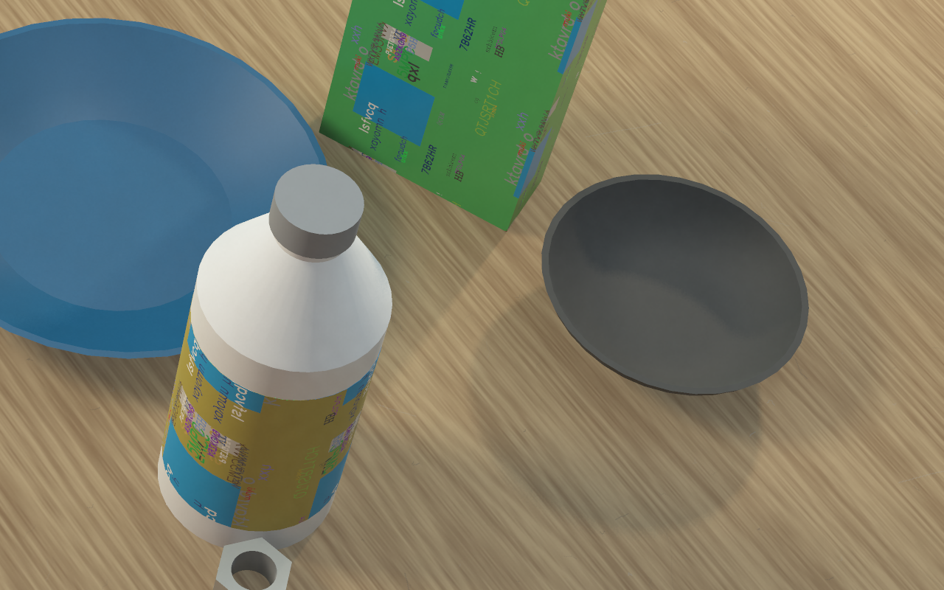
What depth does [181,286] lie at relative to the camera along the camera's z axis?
3.283ft

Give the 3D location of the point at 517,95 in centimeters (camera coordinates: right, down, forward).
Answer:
(1.8, -8.0, 100.2)

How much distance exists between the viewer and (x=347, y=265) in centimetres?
84.4

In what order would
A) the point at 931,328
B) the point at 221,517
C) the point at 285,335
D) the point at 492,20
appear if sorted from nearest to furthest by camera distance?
the point at 285,335, the point at 221,517, the point at 492,20, the point at 931,328

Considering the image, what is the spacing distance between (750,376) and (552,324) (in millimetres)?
84

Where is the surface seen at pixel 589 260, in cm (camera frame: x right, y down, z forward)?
(4.9, -1.4, 105.2)

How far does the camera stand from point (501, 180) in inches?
40.93

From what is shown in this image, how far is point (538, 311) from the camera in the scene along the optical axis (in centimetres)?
103.8

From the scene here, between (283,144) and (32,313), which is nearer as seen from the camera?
(32,313)

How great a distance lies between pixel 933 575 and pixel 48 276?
37.0 centimetres

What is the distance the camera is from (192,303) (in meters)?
0.870

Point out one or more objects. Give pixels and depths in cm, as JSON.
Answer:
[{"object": "bottle", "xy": [275, 366], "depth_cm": 84.6}]

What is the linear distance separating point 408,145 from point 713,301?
0.144 meters

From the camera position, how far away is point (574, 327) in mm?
1018

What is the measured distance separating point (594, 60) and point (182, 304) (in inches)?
9.71

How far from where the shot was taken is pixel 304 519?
932 millimetres

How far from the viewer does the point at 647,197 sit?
1065 millimetres

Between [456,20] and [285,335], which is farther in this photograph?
[456,20]
